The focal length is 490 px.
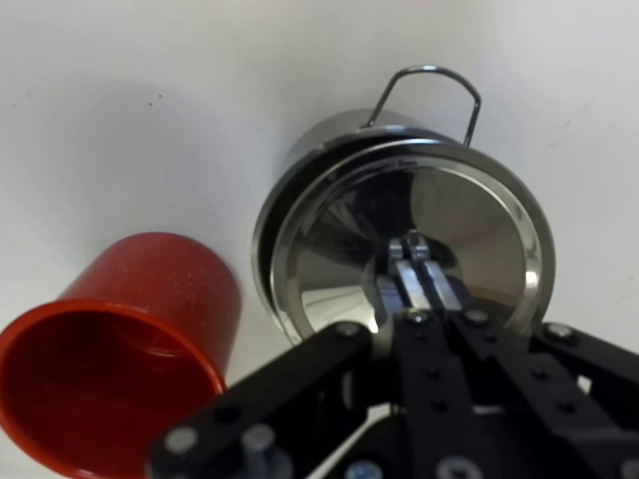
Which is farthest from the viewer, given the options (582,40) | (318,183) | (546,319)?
(546,319)

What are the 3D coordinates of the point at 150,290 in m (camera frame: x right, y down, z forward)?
(-0.067, 0.020, 0.193)

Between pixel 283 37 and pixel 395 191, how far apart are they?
0.088 meters

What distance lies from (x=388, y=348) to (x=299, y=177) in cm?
7.6

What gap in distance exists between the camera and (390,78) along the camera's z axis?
21.3cm

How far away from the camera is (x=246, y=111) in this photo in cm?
22.1

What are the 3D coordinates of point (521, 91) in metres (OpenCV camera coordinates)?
(0.089, -0.065, 0.213)

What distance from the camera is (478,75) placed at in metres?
0.211

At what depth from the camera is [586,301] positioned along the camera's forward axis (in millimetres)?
252

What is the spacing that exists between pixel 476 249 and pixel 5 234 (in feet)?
0.746

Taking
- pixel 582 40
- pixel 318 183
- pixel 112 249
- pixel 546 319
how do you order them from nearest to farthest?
pixel 318 183 → pixel 582 40 → pixel 112 249 → pixel 546 319

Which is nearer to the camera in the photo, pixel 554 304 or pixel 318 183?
pixel 318 183

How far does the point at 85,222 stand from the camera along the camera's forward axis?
0.805 feet

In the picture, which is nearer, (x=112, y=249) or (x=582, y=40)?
(x=582, y=40)

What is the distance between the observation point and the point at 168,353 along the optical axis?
10.48 inches

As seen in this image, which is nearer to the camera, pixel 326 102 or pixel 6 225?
pixel 326 102

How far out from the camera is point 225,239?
0.812ft

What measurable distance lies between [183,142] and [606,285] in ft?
0.728

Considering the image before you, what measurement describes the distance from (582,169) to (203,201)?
0.180 meters

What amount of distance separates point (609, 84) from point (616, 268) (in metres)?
0.092

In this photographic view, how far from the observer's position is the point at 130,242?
23.7 centimetres

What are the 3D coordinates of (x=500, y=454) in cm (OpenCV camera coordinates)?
(3.2, 3.8, 8.5)

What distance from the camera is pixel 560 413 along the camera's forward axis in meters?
0.087
